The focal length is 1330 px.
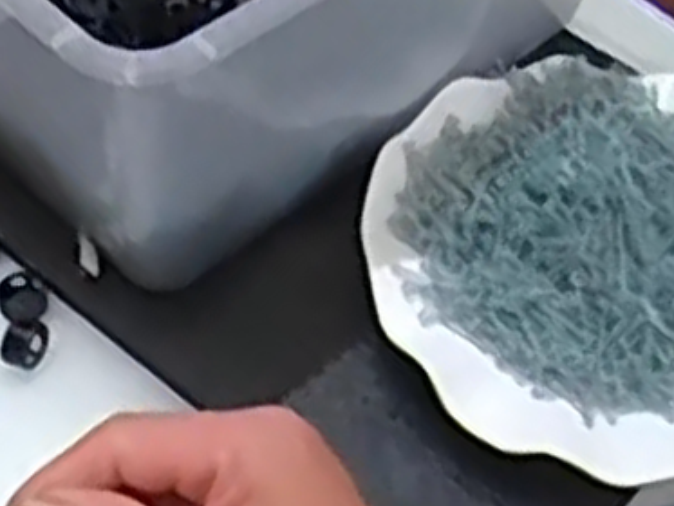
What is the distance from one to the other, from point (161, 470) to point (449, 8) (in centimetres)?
22.6

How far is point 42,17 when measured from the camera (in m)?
0.36

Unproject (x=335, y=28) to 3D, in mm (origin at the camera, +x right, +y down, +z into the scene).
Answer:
(0, -81, 487)

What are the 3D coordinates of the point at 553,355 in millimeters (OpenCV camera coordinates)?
(77, 36, 465)

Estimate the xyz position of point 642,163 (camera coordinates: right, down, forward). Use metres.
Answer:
(0.116, -0.034, 0.500)

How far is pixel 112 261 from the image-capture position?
480 millimetres

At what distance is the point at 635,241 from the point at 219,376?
0.16 metres

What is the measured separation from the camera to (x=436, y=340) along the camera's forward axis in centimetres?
46.1

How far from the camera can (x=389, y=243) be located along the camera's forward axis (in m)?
0.48

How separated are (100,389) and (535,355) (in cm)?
15.3

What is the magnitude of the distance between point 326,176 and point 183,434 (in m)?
0.15

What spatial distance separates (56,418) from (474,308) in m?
0.15

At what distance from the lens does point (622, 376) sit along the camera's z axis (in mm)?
459

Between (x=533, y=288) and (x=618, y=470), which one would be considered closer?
(x=618, y=470)

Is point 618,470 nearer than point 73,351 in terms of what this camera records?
Yes

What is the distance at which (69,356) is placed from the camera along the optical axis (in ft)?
1.57

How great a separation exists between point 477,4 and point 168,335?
7.10 inches

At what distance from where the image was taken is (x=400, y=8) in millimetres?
497

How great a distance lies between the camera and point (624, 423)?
0.45 metres

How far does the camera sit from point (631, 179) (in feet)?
1.62
